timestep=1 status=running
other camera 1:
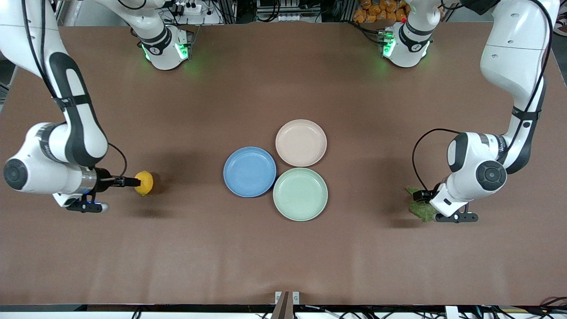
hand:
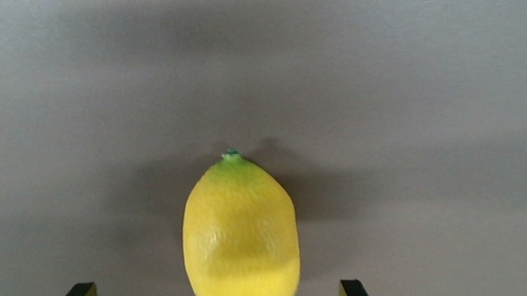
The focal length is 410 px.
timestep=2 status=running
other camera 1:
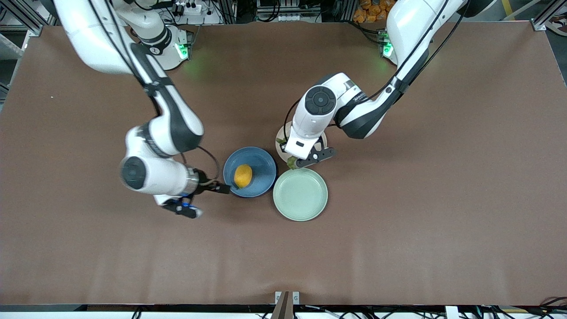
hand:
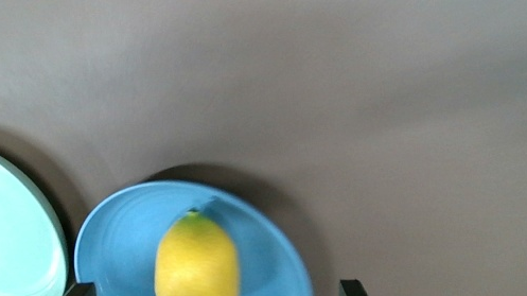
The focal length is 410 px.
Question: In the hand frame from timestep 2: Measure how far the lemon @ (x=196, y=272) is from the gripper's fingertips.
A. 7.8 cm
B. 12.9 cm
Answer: B.

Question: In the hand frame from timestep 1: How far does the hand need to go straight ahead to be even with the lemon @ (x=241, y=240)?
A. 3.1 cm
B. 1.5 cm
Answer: A.

